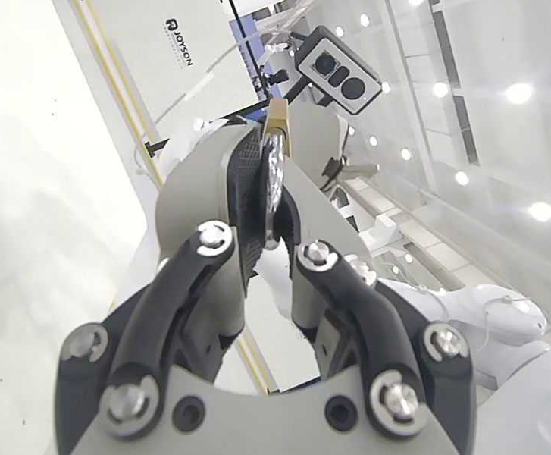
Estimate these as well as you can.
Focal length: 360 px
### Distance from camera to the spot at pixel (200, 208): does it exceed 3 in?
Yes.

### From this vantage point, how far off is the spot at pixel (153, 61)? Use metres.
It's 2.708 m away.

